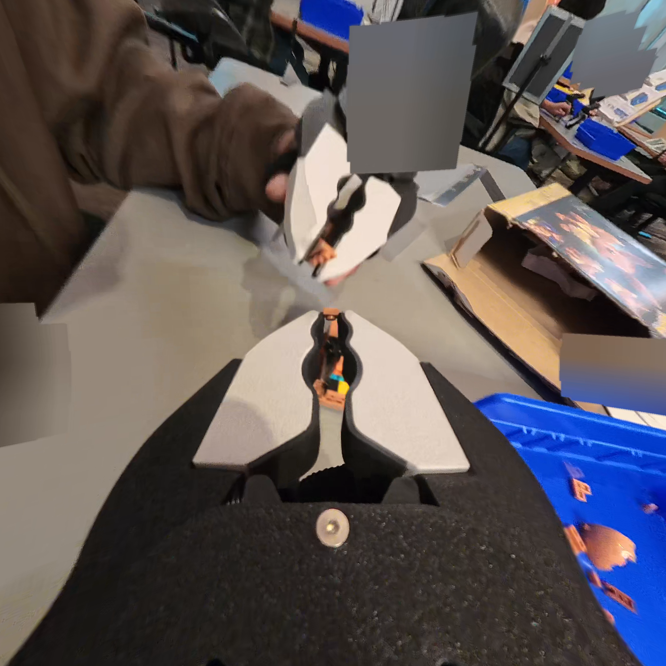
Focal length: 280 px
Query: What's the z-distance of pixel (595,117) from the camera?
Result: 80.1 in
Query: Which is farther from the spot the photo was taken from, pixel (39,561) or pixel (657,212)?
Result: pixel (657,212)
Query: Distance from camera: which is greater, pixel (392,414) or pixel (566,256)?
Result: pixel (566,256)
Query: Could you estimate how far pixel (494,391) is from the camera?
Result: 11.5 in
